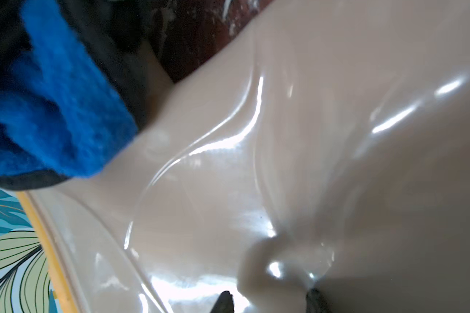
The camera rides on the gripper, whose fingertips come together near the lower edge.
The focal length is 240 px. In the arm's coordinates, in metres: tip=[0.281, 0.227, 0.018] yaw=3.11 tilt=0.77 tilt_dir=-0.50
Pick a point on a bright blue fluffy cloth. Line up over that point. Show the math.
Bright blue fluffy cloth: pixel (52, 119)
Where the gripper would land: (274, 299)
Offset right in the image ≈ -0.060 m
Offset up in the image ≈ 0.065 m
Image right, in the arm's axes = (cos(yaw), sin(yaw)) = (cos(3.11), sin(3.11)) = (-1.000, 0.032)
Image up, in the arm's axes = (-sin(yaw), cos(yaw)) = (-0.032, -1.000)
Move = offset right * image right + offset up * image up = -0.060 * (-1.000, 0.032) + 0.065 * (-0.032, -1.000) = (0.058, -0.067) m
Target = tip + move = (0.281, 0.227) + (0.058, -0.067) = (0.339, 0.160) m
Distance to move = sqrt(0.058^2 + (-0.067)^2) = 0.089 m
Lined up before moving (within 0.02 m)? 0.089 >= 0.02, so no
